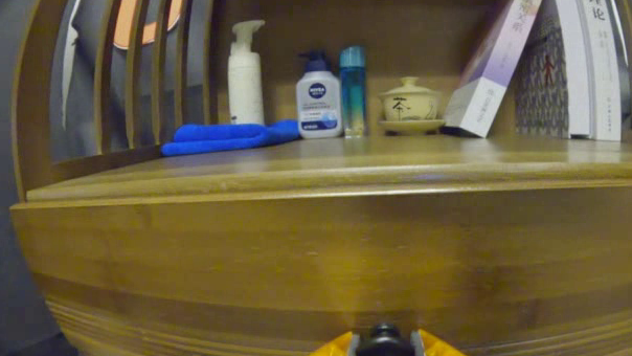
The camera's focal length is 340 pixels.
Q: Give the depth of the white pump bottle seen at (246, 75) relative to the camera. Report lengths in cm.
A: approx. 43.0 cm
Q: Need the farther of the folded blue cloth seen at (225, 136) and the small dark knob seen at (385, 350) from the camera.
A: the folded blue cloth
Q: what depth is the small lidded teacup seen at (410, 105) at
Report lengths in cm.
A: approx. 39.6 cm
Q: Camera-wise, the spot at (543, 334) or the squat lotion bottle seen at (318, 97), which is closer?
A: the spot at (543, 334)
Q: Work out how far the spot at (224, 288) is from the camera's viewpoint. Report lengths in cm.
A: approx. 16.4 cm
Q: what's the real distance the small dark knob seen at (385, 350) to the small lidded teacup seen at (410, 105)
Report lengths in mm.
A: approx. 338 mm
